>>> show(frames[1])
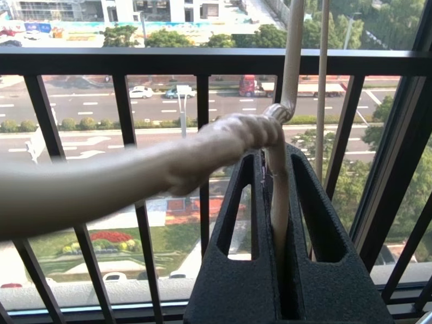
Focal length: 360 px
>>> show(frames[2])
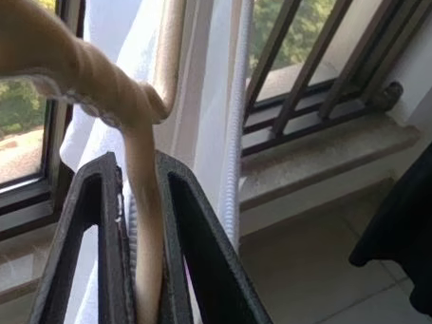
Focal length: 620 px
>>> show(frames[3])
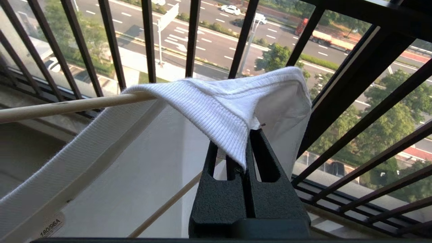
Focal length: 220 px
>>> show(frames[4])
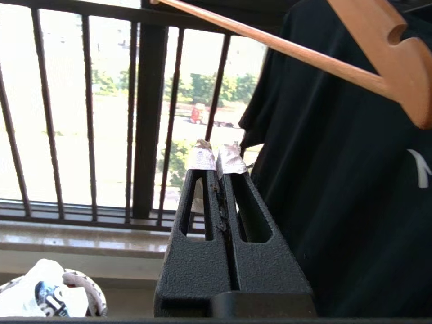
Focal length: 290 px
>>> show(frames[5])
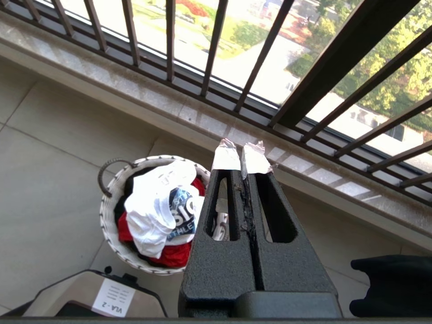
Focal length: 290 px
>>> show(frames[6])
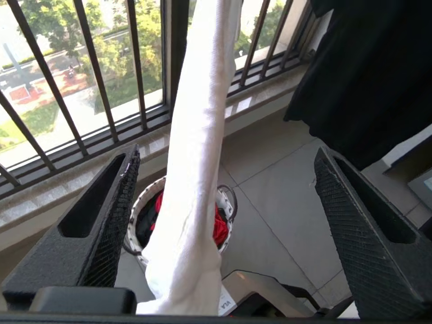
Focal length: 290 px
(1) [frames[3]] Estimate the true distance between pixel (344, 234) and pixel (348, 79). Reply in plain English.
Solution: Pixel (344, 234) and pixel (348, 79) sit about 69cm from each other.
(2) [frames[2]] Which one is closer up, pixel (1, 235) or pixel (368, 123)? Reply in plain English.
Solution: Between pixel (368, 123) and pixel (1, 235), the nearer to the camera turns out to be pixel (1, 235).
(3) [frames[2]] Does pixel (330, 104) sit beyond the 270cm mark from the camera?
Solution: Nope
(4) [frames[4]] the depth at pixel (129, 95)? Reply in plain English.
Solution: Pixel (129, 95) is at a depth of 84cm.
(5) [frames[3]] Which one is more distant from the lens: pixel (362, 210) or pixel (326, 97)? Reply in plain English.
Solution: When pixel (362, 210) and pixel (326, 97) are compared by camera distance, the farther is pixel (362, 210).
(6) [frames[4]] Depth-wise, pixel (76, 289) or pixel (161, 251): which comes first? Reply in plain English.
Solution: Depth-wise, of pixel (76, 289) and pixel (161, 251), the nearer is pixel (76, 289).
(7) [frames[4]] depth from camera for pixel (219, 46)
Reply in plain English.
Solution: The distance between the lens and pixel (219, 46) is 79cm.
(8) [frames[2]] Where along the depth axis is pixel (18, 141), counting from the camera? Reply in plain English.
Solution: As far as I can tell, pixel (18, 141) is 84cm from the camera.
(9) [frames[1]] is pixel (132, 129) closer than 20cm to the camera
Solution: Nope
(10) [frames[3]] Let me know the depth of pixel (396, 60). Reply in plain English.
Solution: The camera depth at pixel (396, 60) is 43cm.
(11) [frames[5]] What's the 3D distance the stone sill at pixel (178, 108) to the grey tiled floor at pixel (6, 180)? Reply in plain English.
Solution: The stone sill at pixel (178, 108) and the grey tiled floor at pixel (6, 180) are 67cm apart.
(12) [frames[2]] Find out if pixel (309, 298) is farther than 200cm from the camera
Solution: Nope
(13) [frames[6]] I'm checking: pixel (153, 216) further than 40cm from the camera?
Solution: Yep
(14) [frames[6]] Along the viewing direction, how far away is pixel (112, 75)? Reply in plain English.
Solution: From the lens, pixel (112, 75) is about 84cm away.
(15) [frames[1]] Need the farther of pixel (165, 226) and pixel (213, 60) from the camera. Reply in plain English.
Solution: Of the pair pixel (165, 226) and pixel (213, 60), the one farther out is pixel (165, 226).
